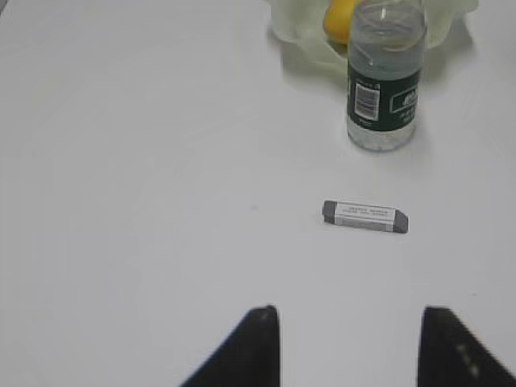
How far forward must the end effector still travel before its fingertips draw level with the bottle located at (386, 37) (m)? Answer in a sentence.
Looking down the gripper's axis, the fingertips are behind the bottle located at (386, 37) by 0.326 meters.

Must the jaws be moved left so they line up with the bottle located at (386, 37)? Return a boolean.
false

